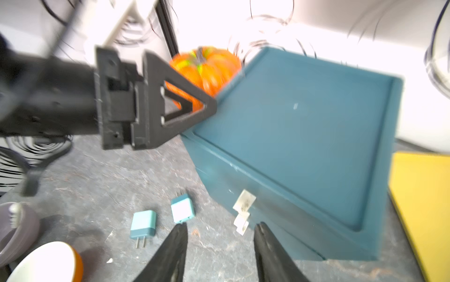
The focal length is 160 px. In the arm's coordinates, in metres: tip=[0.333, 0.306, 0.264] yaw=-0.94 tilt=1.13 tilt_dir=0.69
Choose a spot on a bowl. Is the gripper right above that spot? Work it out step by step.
Bowl: pixel (54, 263)
Going straight down, the gripper lands at: (238, 258)
Offset right in the image ≈ -0.339 m
Offset up in the image ≈ -0.010 m
Image right, in the arm's axes = (cos(yaw), sin(yaw)) = (cos(-0.94), sin(-0.94)) = (0.590, -0.808)
Image up, in the arm's axes = (-sin(yaw), cos(yaw)) = (0.808, 0.590)
Move = offset right × image right + offset up × image up = -0.339 × (0.590, -0.808) + (-0.010) × (0.808, 0.590) = (-0.208, 0.268) m
New position = tip + move = (0.333, 0.306) + (-0.208, 0.268) = (0.125, 0.574) m
Length of the move = √((-0.208)² + 0.268²) = 0.339 m
Lined up (within 0.02 m)? 0.339 ≥ 0.02, so no
